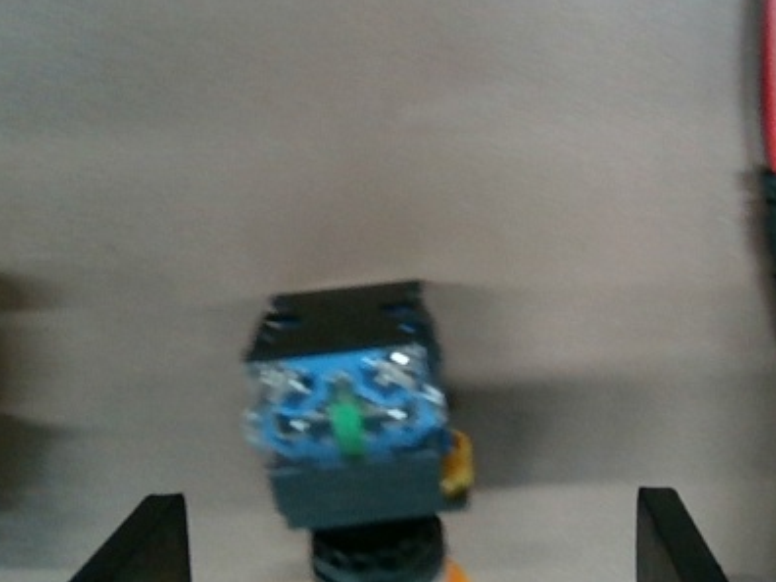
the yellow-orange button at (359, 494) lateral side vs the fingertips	Left
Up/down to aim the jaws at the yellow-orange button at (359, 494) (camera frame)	Up
